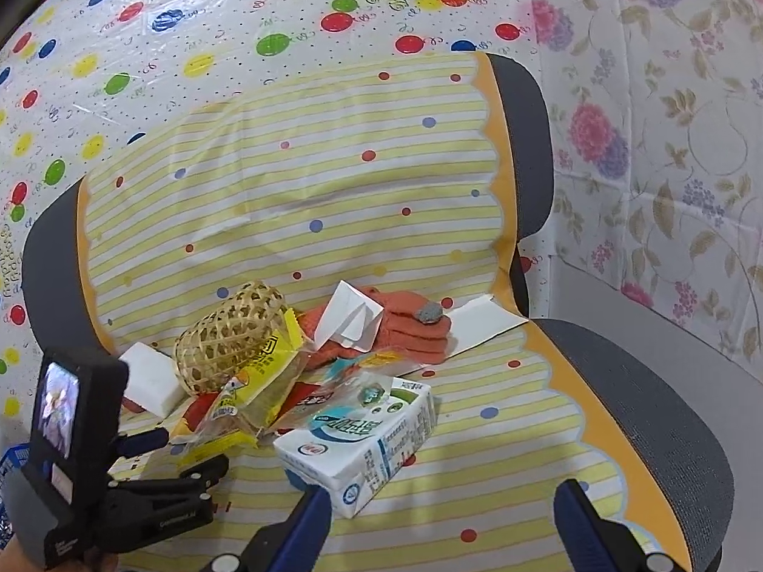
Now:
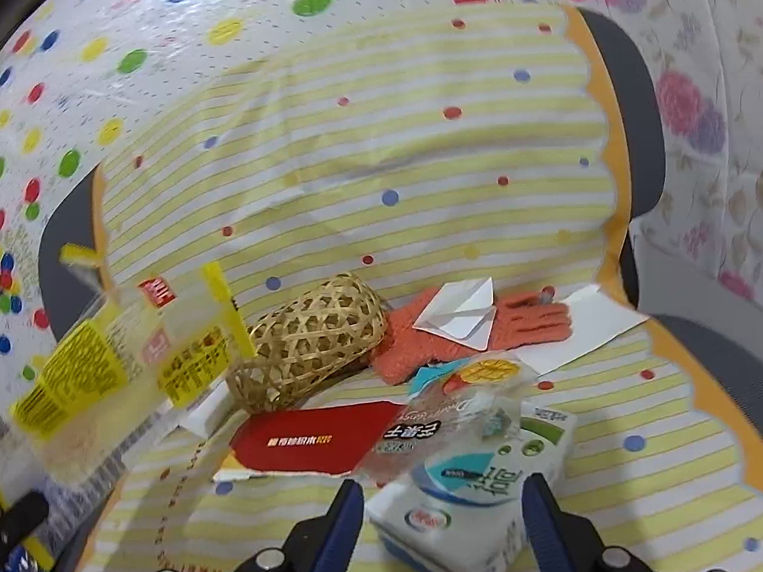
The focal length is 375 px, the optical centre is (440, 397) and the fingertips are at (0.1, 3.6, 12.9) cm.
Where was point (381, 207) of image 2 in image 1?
[309, 233]
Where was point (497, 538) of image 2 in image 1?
[355, 460]
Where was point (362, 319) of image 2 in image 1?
[261, 324]
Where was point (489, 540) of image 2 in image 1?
[349, 461]
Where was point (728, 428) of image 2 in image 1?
[574, 402]
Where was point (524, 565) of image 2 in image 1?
[389, 493]
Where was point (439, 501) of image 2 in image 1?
[322, 439]
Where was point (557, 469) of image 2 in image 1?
[411, 422]
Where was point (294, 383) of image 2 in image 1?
[222, 375]
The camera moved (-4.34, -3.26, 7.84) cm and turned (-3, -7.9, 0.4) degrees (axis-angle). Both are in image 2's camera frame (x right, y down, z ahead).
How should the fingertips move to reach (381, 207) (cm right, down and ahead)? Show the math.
Same point in image 1: (309, 233)
Lens distortion: too large to triangulate
Depth ≈ 29.5 cm
Right of the camera ≈ -5.1 cm
Down from the camera ≈ -16.6 cm
From the fingertips = (right, down, depth) − fingertips = (-5.1, -16.6, 29.5) − (0.1, 3.6, 12.9) = (-5.2, -20.2, 16.6) cm
Between the fingers? no
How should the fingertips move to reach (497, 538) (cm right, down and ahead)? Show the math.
Same point in image 1: (355, 460)
Lens distortion: small
Corrected for the turn = (355, 460) rotated by (3, 7.9, -0.4) degrees = (409, 439)
Shift in y = 439 − 538 = -99 px
Pixels from centre = 439 − 397 = 42 px
Depth = (focal length × move down − pixels from centre × move ahead) / shift = (375 × (-3.26) − 42 × 7.84) / (-99) = (-1222.5 − 329.28) / (-99) = -1551.78 / (-99) = 15.7 cm
Right of the camera ≈ 2.6 cm
Down from the camera ≈ 6.3 cm
From the fingertips = (right, down, depth) − fingertips = (2.6, 6.3, 15.7) − (0.1, 3.6, 12.9) = (2.5, 2.7, 2.8) cm
Between the fingers? no
